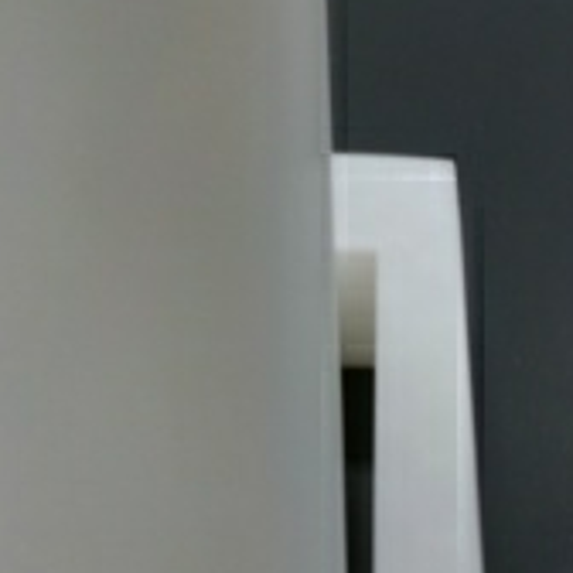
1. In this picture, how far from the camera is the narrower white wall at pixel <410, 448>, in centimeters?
11.3 cm from the camera.
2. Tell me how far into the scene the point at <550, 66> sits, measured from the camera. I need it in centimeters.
Its depth is about 18.4 cm.
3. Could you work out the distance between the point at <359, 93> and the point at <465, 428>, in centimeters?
They're about 9.3 cm apart.
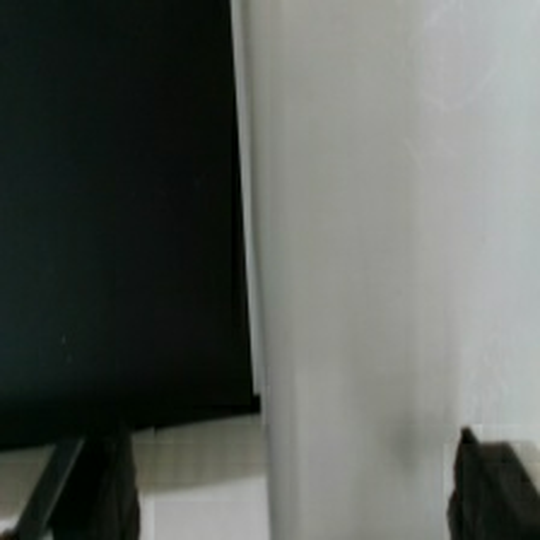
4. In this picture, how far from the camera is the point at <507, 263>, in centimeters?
18.1 cm from the camera.
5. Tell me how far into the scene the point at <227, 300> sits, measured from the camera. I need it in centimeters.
Its depth is about 18.1 cm.
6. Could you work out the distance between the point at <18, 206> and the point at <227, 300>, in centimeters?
They're about 9.2 cm apart.
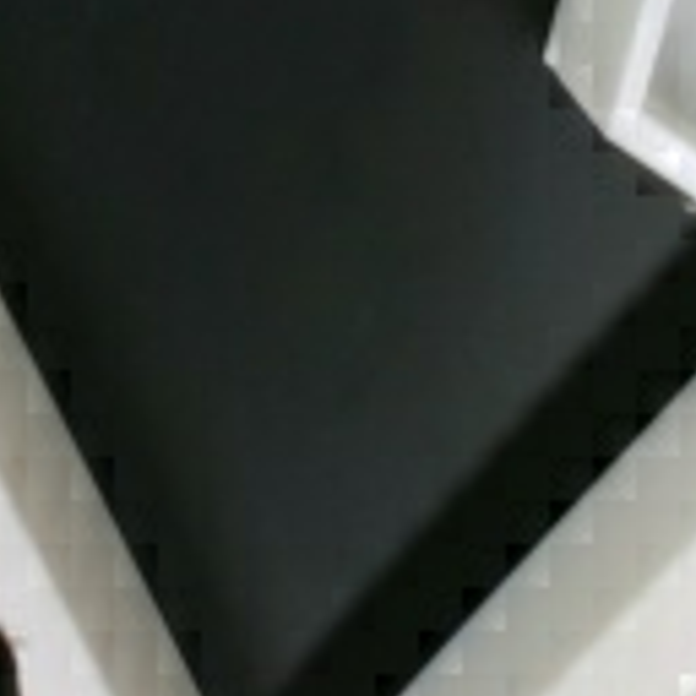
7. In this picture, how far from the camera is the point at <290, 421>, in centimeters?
20.9 cm from the camera.
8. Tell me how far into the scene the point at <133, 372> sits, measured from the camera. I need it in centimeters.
Its depth is about 20.4 cm.
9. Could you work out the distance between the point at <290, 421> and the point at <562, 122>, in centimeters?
They're about 7.5 cm apart.
